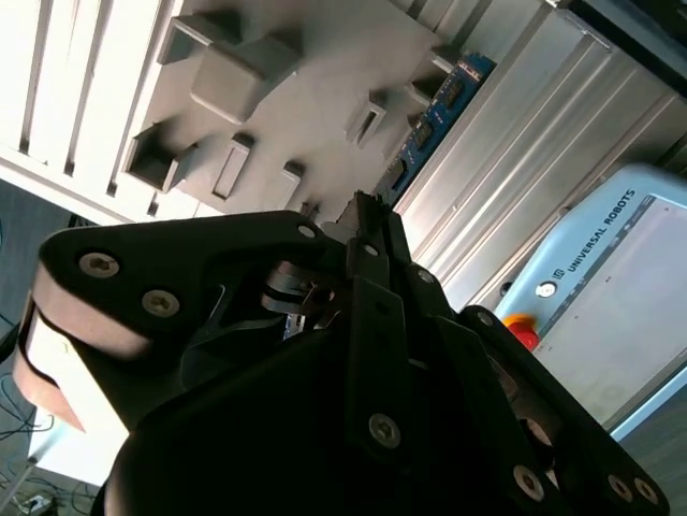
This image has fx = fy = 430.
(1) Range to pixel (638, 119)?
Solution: ~33.0 cm
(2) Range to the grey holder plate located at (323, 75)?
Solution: ~32.1 cm
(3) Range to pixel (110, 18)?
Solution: ~31.3 cm
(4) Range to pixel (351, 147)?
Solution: ~34.9 cm
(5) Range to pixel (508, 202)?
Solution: ~37.3 cm
